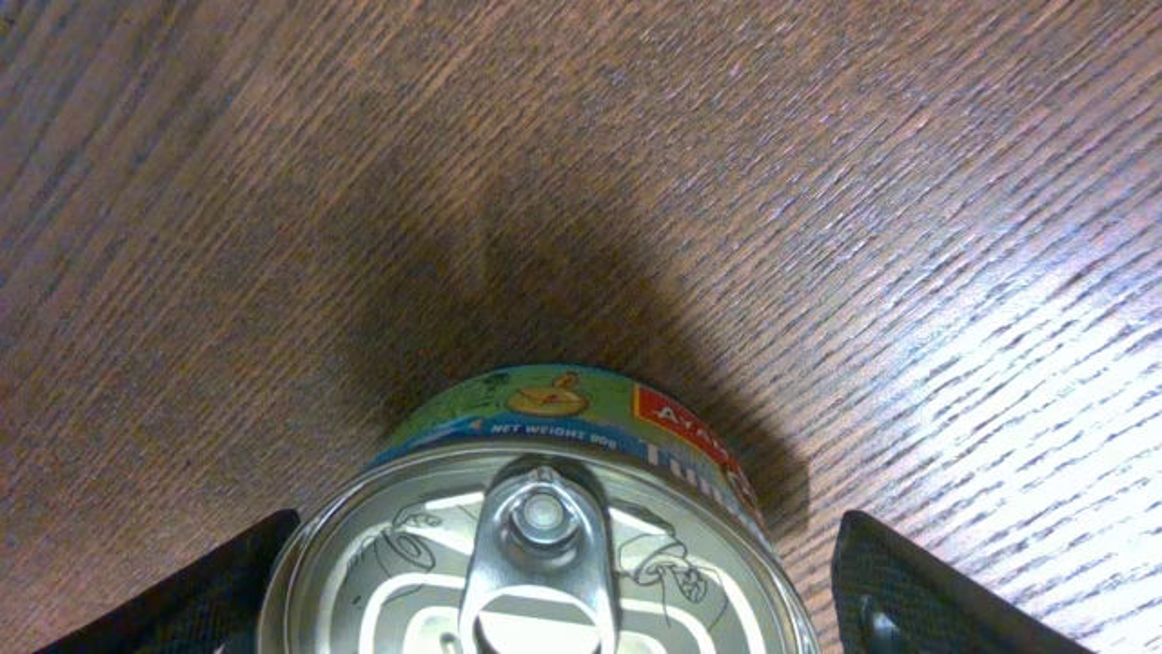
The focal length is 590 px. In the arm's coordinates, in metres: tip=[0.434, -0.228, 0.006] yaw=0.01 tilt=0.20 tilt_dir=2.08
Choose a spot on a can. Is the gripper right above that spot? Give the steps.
Can: pixel (547, 527)
Going straight down, the gripper lands at: (574, 541)
Gap right in the image ≈ -0.001 m
Gap up in the image ≈ 0.017 m
Image right, in the arm's axes = (cos(yaw), sin(yaw)) = (cos(0.01), sin(0.01)) = (1.000, 0.010)
Image up, in the arm's axes = (-sin(yaw), cos(yaw)) = (-0.010, 1.000)
Move = gap right · image right + gap up · image up = -0.001 · (1.000, 0.010) + 0.017 · (-0.010, 1.000) = (-0.001, 0.017) m
Goal = tip + move = (0.434, -0.228) + (-0.001, 0.017) = (0.433, -0.211) m
Length of the move = √((-0.001)² + 0.017²) = 0.017 m
Lined up (within 0.02 m)? 0.017 < 0.02, so yes
